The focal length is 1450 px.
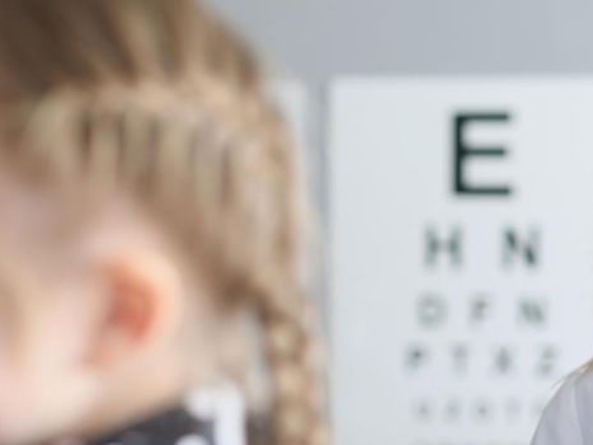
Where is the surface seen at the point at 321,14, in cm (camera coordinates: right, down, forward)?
(5, -41, 289)

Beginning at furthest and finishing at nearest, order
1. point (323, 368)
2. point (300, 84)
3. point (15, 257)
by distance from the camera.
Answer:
point (300, 84) → point (323, 368) → point (15, 257)

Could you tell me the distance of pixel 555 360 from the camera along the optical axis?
290cm

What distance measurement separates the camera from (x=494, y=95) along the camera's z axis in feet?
9.34

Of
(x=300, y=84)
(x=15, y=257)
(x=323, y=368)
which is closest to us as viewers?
(x=15, y=257)

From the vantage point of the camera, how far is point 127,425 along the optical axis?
19.4 inches

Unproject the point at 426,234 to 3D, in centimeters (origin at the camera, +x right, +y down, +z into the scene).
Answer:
(26, 2, 291)

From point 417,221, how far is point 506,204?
18cm

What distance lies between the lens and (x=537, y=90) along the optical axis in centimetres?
283

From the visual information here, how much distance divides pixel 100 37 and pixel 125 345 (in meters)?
0.10

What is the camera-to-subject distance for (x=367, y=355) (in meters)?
2.94

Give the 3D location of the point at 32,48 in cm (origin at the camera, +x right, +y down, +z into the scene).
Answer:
(-9, -6, 49)

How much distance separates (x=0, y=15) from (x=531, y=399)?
2.52 metres

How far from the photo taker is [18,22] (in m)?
0.49

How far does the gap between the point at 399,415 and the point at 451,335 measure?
194 millimetres

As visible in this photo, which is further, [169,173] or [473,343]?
[473,343]

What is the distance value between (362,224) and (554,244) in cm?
39

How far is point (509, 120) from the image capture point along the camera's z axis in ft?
9.35

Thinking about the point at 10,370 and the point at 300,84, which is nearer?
the point at 10,370

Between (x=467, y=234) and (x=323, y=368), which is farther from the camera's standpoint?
(x=467, y=234)

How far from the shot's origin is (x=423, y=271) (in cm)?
292

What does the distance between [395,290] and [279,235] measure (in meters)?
2.42

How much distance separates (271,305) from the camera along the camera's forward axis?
1.71 ft
